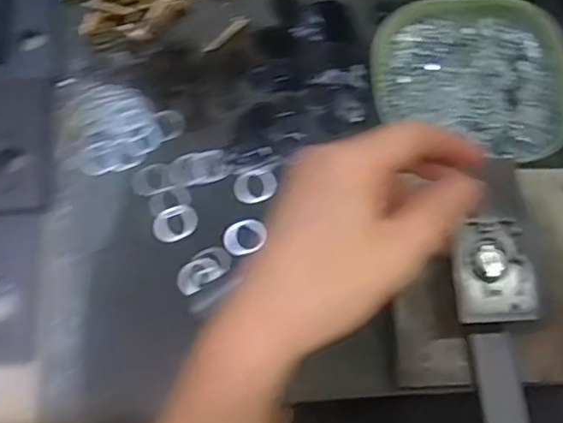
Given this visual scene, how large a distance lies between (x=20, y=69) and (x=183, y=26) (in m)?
0.132

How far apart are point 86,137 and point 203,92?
9.7cm

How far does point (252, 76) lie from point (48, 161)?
0.170 meters

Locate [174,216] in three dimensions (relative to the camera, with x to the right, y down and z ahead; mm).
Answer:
(-80, 2, 470)

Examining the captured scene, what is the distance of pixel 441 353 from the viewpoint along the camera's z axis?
42.1 centimetres

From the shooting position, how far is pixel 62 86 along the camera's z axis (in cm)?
49.4

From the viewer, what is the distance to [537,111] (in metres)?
0.454

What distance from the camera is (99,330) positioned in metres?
0.453

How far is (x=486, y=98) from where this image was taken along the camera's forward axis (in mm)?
466

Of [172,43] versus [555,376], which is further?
[172,43]

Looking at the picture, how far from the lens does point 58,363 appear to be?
1.482 feet

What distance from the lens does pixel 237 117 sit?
484 mm

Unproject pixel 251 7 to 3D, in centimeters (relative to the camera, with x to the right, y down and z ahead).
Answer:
(-2.6, -17.7, 51.2)

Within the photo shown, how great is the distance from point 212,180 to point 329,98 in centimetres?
11.4

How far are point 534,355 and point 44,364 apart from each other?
1.120 ft

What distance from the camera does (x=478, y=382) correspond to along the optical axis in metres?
0.408

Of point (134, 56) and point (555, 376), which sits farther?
point (134, 56)

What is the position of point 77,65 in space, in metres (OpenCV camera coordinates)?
(-0.165, -0.120, 0.498)

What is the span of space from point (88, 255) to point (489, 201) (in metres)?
0.291

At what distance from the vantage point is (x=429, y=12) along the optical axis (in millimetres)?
471

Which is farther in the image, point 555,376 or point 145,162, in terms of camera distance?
point 145,162
